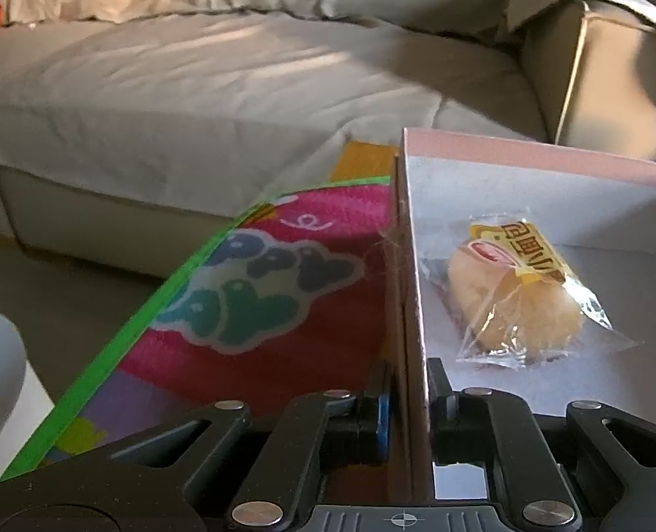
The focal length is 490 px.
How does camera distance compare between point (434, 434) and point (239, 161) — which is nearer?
point (434, 434)

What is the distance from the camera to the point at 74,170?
79.2cm

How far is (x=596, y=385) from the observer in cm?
18.4

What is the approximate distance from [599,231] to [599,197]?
22 millimetres

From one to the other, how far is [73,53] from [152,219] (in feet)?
1.494

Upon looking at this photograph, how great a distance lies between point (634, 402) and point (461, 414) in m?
0.133

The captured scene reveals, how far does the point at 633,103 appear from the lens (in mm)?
531

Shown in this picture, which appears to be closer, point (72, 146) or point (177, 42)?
point (72, 146)

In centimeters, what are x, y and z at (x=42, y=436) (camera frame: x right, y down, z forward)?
(-11.2, 6.5, 16.0)

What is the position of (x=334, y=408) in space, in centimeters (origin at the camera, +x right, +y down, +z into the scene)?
(0.1, 2.8, 9.4)

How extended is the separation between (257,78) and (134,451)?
722 millimetres

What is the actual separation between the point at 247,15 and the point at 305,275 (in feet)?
3.351

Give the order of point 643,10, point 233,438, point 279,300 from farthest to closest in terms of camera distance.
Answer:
point 643,10 → point 279,300 → point 233,438

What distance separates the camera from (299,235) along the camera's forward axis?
0.272m

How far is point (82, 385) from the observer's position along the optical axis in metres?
0.184

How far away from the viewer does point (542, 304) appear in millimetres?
187

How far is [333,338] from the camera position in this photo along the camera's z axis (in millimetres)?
218

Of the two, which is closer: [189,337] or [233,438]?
[233,438]

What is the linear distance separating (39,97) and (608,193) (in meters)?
0.892

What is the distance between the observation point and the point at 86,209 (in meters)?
0.844

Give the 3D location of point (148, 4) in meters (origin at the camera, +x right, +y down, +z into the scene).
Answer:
(-0.524, -0.710, 1.178)

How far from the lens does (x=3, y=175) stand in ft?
2.829

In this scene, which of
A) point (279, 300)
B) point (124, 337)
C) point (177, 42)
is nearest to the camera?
point (124, 337)
